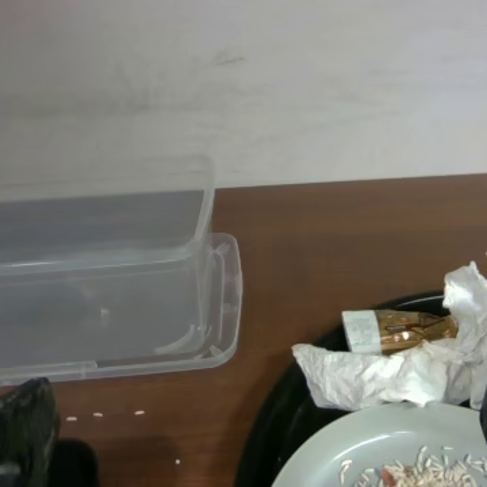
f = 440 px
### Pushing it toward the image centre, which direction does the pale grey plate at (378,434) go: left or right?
left

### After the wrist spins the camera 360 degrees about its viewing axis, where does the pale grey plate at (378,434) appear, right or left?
right

